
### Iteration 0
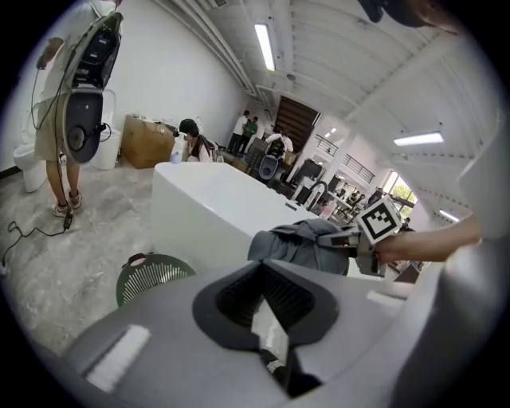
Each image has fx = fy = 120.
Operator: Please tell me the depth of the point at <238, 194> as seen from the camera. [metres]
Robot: About 0.62 m from the camera.
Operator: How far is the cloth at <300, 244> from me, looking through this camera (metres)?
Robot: Somewhere near 0.29 m.
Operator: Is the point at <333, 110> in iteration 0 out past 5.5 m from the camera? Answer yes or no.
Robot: no

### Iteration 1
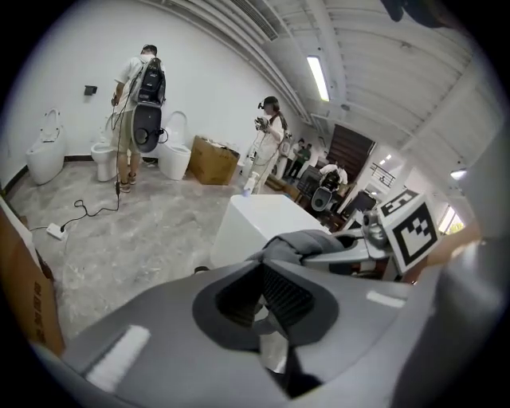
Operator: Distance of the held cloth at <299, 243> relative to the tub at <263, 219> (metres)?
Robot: The distance is about 0.48 m.
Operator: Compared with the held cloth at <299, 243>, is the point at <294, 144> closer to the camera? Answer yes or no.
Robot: no
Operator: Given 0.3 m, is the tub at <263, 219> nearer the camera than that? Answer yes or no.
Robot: no
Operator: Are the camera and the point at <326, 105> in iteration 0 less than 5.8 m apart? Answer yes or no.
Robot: yes
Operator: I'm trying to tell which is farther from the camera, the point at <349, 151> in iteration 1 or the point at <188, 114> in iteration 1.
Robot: The point at <349, 151> in iteration 1 is the farther one.
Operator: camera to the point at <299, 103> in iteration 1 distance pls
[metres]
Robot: Its depth is about 2.53 m.
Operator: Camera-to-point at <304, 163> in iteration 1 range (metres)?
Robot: The depth is 4.53 m.
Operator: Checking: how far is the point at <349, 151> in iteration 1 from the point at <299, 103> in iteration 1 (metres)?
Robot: About 2.22 m, straight-line.
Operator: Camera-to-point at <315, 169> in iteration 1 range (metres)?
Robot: It's about 3.04 m away.
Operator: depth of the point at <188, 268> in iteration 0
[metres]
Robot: It's about 0.43 m away.
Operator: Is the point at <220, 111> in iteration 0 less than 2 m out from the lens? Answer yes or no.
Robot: no
